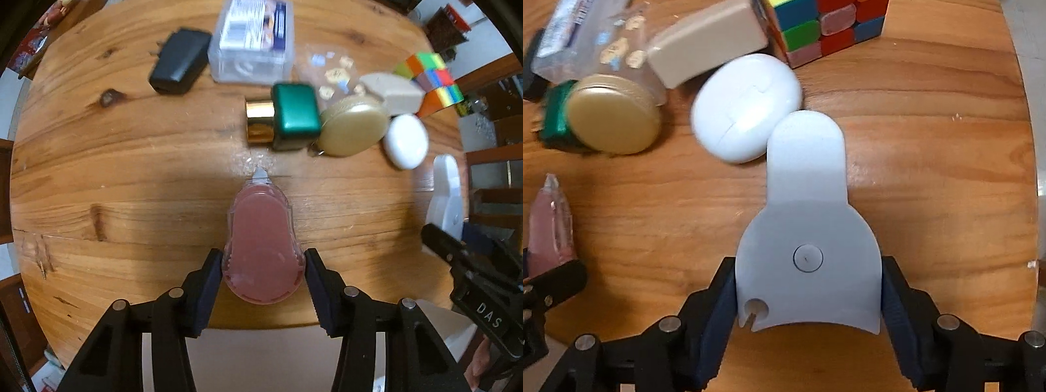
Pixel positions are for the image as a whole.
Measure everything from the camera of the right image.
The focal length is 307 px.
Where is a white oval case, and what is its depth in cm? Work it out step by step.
Position in the image: (747, 108)
Opposite edges: (706, 151), (781, 62)
Size in pixels = √((781 − 706)² + (151 − 62)²) = 116 px
Real size ≈ 5.1 cm
Distance = focal length × real size / size in pixels = 307 × 5.1 / 116 = 13.5 cm
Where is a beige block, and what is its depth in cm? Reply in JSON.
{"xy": [709, 43], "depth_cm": 12.4}
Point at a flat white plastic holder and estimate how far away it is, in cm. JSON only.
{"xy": [806, 227], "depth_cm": 10.7}
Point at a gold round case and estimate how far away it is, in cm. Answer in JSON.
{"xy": [613, 120], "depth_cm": 12.0}
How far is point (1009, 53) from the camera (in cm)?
14.0
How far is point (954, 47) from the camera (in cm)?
14.3
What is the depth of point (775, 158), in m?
0.110
